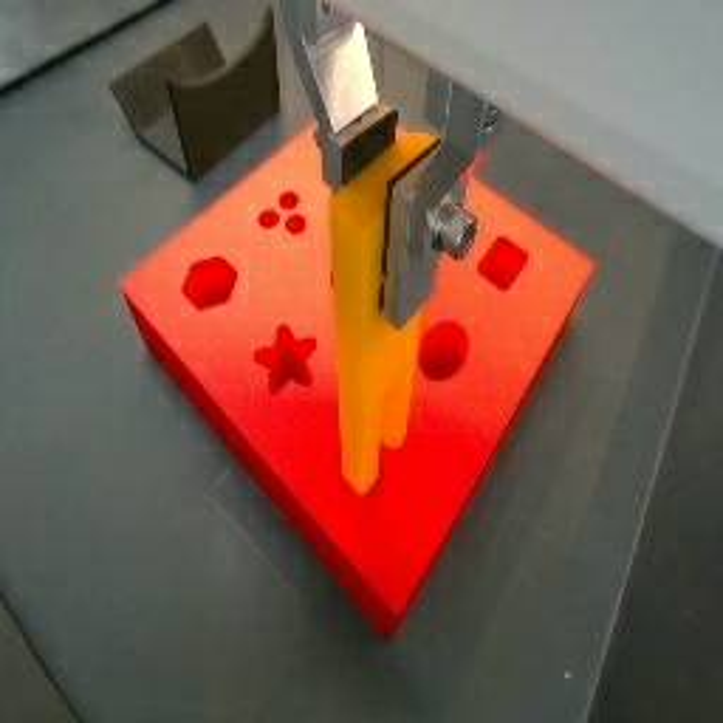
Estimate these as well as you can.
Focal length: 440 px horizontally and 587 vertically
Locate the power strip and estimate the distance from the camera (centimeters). There isn't a power strip in this view.
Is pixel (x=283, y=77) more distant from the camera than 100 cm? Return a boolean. false
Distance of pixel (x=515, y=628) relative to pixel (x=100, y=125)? Around 49.3 cm.
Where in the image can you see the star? (x=283, y=354)
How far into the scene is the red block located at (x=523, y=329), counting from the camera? Around 28.0 cm.
